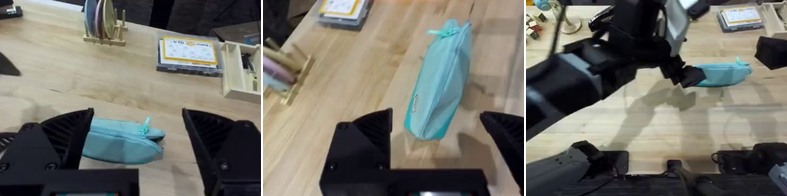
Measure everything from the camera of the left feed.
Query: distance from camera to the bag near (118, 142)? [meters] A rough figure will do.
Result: Estimated at 0.38 m.
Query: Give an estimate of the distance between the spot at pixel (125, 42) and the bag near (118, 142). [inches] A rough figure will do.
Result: Roughly 13 in in a straight line.
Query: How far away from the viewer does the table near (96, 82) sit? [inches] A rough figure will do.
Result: The camera is 21 in from the table near (96, 82).
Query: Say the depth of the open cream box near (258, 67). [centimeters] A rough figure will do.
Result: It's roughly 58 cm from the lens.
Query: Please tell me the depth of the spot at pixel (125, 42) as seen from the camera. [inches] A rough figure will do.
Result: It's 24 in away.
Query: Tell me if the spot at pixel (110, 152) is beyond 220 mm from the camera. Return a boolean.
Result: true
